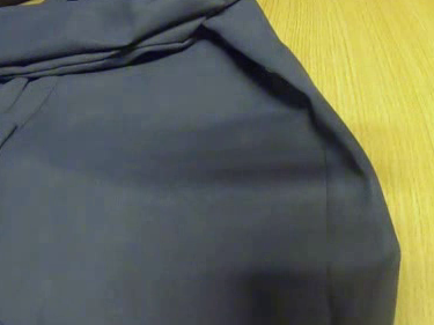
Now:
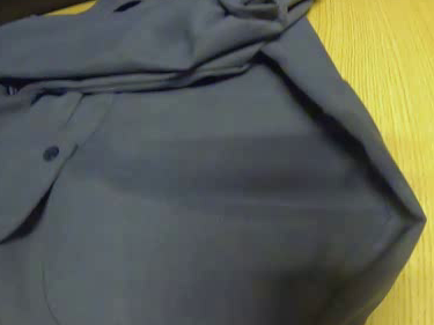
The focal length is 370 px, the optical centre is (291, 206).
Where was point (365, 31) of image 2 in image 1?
[312, 7]
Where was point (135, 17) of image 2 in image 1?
[83, 3]
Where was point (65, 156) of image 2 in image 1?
[4, 137]
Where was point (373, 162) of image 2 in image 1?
[316, 115]
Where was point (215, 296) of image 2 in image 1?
[143, 262]
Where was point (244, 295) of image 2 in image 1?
[173, 260]
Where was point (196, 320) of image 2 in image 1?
[123, 289]
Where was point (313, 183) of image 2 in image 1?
[247, 145]
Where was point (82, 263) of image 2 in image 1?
[16, 236]
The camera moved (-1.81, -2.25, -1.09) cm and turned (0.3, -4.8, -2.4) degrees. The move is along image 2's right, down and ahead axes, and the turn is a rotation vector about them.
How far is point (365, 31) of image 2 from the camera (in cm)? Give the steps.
Same point in image 1: (312, 7)
Lens distortion: too large to triangulate
Depth ≈ 33.1 cm
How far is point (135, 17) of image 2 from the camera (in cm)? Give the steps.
Same point in image 1: (83, 3)
Lens distortion: too large to triangulate
Depth ≈ 29.5 cm
